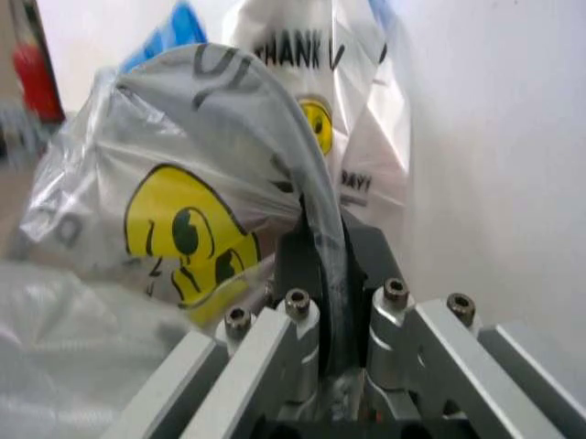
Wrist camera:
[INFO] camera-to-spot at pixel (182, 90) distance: 13cm
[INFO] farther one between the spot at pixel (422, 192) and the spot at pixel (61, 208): the spot at pixel (422, 192)
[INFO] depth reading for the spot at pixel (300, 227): 12cm
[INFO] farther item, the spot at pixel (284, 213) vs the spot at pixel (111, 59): the spot at pixel (111, 59)
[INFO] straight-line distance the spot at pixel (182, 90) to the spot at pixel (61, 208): 9cm
